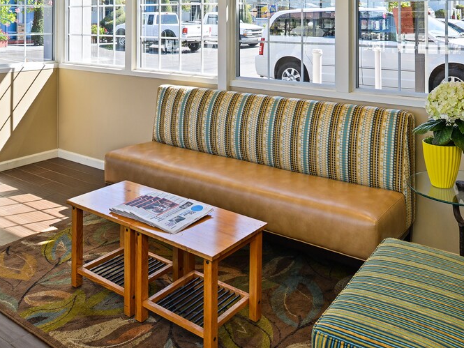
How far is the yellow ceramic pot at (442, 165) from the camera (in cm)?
241.2
